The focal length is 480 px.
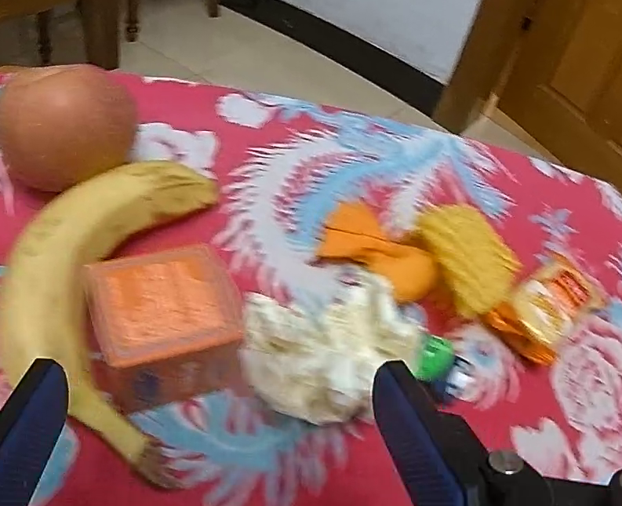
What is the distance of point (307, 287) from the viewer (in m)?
0.239

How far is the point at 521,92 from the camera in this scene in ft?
5.174

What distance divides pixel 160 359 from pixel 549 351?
0.195 m

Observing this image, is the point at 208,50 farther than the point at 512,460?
Yes

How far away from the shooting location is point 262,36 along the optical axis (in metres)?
1.634

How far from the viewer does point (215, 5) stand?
164.3cm

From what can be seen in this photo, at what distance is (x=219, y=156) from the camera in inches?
11.28

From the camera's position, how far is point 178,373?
0.532 feet

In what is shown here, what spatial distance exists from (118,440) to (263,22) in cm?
180.6

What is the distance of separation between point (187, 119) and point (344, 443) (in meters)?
0.224

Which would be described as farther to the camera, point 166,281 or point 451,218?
point 451,218

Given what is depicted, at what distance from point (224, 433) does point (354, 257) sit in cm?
11.0

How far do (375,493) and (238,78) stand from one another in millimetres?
1406

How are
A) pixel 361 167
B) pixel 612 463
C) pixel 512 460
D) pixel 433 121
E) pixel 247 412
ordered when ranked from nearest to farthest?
pixel 512 460
pixel 247 412
pixel 612 463
pixel 361 167
pixel 433 121

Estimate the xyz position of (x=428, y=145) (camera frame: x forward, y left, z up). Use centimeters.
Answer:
(35.6, -9.2, 8.1)

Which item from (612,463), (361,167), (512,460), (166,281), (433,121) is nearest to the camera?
(512,460)

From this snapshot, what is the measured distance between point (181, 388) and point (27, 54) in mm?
1556

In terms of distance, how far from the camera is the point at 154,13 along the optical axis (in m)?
1.610

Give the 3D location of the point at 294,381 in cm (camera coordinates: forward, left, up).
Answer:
(17.8, 0.5, -4.8)

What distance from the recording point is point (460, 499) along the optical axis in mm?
74

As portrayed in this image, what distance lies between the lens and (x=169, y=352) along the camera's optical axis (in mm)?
150

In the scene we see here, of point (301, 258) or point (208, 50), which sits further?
point (208, 50)

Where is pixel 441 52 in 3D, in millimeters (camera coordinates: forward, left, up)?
(1369, -425, 608)
